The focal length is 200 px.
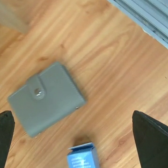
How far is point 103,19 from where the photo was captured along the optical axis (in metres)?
0.324

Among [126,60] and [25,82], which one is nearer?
[126,60]

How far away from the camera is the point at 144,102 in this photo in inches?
11.81

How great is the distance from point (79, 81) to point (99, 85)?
33mm

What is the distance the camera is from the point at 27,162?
31.9cm

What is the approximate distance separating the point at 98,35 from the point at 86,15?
3.9 cm

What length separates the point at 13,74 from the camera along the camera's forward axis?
0.340m

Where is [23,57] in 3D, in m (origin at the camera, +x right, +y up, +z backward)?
(-0.104, 0.045, -0.340)

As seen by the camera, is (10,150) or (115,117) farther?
(10,150)

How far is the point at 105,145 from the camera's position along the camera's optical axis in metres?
0.302

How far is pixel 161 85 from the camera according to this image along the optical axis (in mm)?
299

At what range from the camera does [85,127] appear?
0.310 meters

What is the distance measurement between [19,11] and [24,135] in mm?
215

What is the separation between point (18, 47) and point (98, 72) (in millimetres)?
146

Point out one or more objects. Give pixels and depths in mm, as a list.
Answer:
- card holder [46,99]: 304 mm

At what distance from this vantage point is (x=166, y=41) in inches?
12.15

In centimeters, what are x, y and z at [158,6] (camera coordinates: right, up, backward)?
(11.5, 11.9, -32.1)
